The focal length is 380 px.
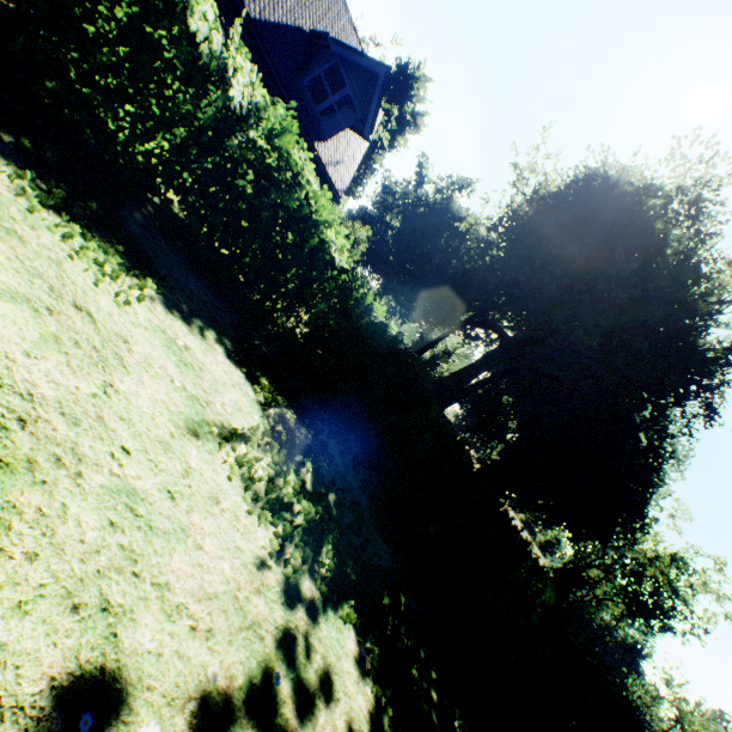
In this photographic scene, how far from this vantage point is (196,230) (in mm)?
5854

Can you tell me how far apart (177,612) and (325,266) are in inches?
218

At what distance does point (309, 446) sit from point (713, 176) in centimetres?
3769

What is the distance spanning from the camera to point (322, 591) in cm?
391

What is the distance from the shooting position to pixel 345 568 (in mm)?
4784

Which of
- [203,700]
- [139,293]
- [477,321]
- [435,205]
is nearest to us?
[203,700]

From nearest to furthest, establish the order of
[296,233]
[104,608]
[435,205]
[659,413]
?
[104,608] → [296,233] → [659,413] → [435,205]

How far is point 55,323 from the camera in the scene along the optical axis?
2.66 meters

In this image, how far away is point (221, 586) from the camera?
2703 millimetres

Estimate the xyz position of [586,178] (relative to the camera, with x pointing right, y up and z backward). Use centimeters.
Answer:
(1847, 1565, -3212)

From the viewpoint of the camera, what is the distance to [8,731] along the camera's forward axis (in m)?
1.40

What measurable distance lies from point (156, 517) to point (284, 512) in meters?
1.68

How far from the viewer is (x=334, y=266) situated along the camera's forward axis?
709 cm

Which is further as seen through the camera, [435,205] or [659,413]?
[435,205]

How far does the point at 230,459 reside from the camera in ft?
12.3

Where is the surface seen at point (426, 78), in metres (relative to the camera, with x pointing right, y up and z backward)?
(7.25, 34.60, -46.32)

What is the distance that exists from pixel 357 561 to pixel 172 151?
601 cm

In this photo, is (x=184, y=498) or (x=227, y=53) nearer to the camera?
(x=184, y=498)

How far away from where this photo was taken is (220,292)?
6.37 m

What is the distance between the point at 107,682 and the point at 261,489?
225 cm

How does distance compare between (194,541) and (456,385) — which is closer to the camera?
(194,541)

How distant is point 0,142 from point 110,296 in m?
1.48

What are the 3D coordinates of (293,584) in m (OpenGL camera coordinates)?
(-0.68, -2.04, -3.56)
